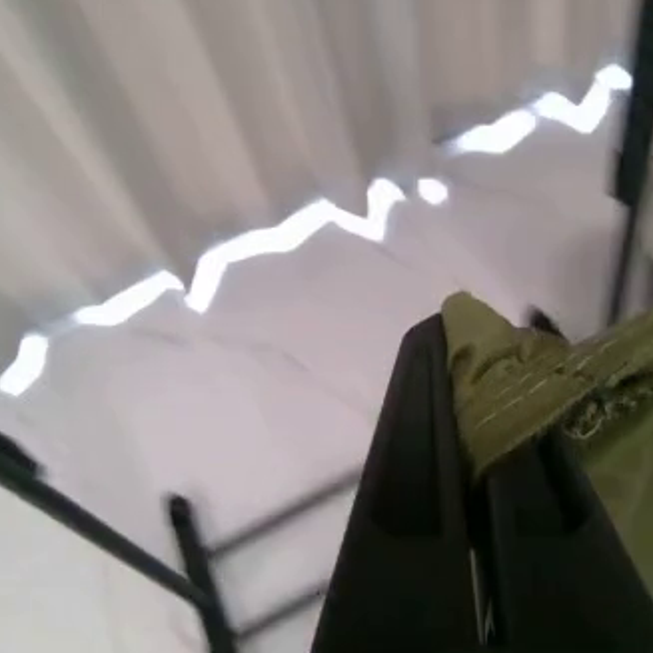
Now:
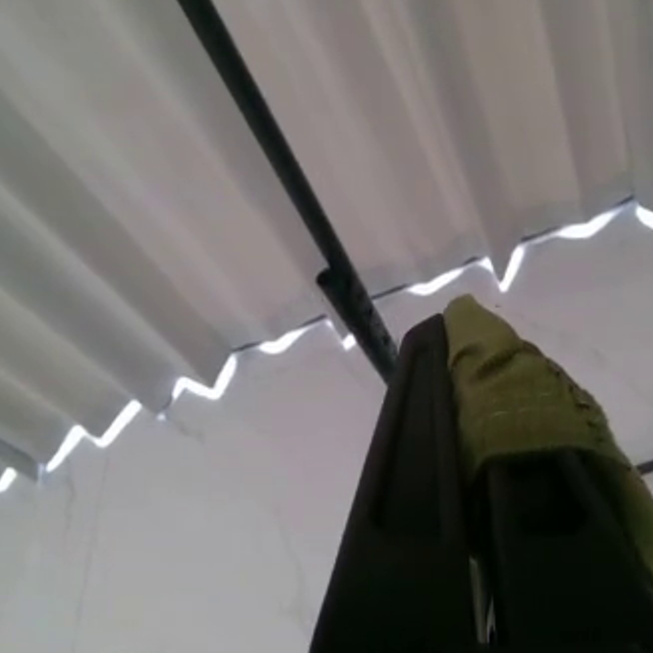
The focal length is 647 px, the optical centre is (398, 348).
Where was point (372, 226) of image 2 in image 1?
[19, 245]
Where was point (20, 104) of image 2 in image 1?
out of view
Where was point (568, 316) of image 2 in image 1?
[266, 327]
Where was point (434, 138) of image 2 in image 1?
[73, 134]
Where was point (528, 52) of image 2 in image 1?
[170, 34]
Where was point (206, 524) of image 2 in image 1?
out of view
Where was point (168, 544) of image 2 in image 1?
out of view
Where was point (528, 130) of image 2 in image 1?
[191, 125]
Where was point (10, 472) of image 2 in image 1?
out of view
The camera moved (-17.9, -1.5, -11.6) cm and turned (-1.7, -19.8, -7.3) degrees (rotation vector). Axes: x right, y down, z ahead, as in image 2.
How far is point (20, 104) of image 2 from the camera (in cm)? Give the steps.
Match in image 1: out of view, so can't triangulate
Depth by eye ≈ 115.4 cm
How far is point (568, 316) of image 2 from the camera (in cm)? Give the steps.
Match in image 1: (266, 327)
Lens distortion: small
With the camera's turn undone = (266, 327) rotated by (1.7, 19.8, 7.3) degrees = (496, 306)
Parallax in x = 496 - 568 = -72 px
Pixels from centre = 496 - 398 = 98 px
Depth = (focal length × move right - pixels from centre × move ahead) / parallax = (647 × (-17.9) - 98 × (-11.6)) / (-72) = (-11581.3 - (-1136.8)) / (-72) = -10444.5 / (-72) = 145.1 cm
